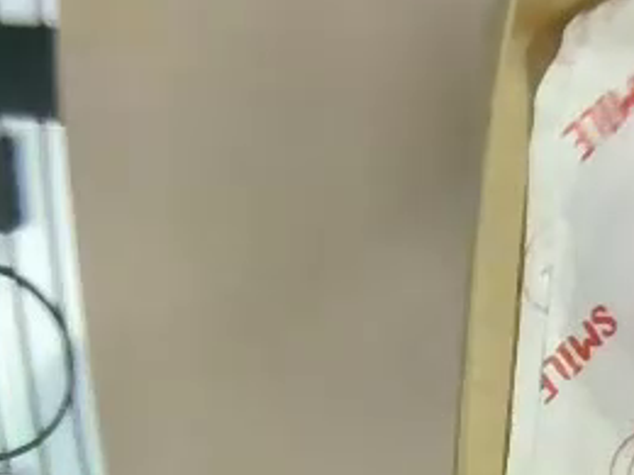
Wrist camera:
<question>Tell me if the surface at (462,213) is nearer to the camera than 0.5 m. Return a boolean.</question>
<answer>True</answer>
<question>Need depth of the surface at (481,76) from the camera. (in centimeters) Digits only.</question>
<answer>37.3</answer>
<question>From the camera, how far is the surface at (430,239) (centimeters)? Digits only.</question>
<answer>38.9</answer>
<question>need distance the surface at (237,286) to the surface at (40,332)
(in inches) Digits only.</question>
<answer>8.9</answer>
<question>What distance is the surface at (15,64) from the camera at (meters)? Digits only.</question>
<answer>0.517</answer>
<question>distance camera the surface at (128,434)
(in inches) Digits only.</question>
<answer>16.4</answer>
